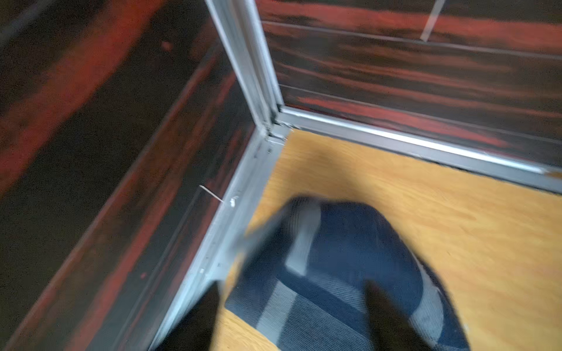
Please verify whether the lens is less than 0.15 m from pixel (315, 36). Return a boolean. False
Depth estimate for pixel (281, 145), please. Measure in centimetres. Maybe 37 cm.
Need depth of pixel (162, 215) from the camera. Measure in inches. Somewhere near 10 in.
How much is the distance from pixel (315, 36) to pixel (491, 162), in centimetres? I'd say 32 cm.
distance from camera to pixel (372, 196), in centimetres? Estimated at 31 cm.
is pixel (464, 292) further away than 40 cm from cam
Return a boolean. False
